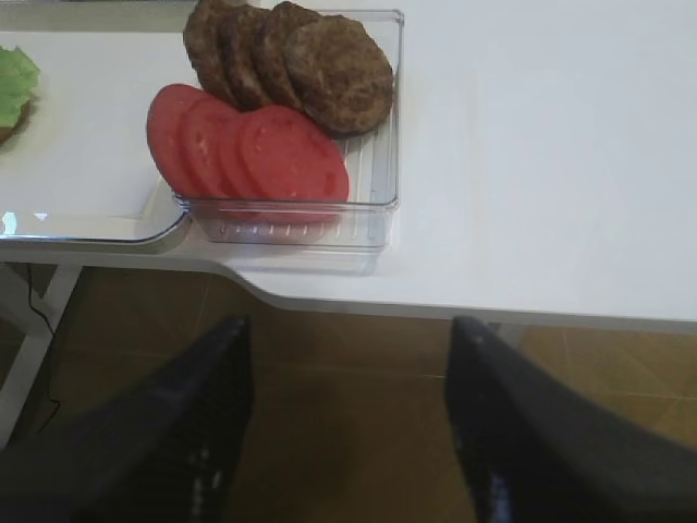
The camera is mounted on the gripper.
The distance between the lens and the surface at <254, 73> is 36.0 centimetres.
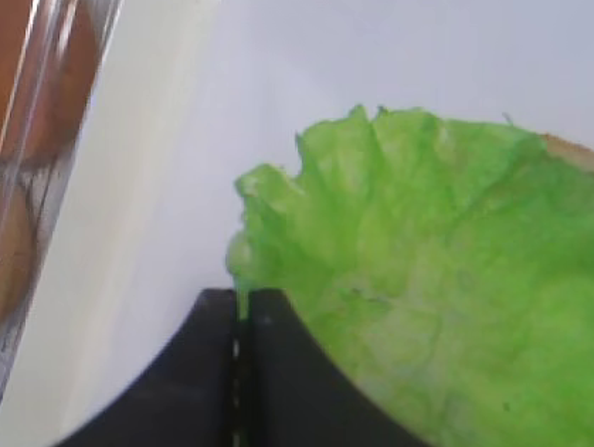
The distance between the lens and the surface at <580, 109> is 17.6 centimetres.
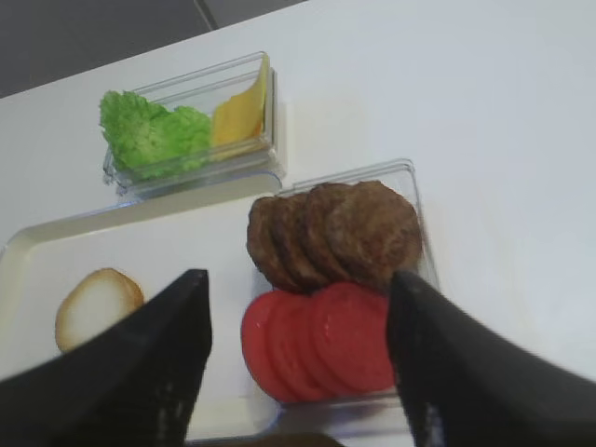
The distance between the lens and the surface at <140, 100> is 55.4 centimetres.
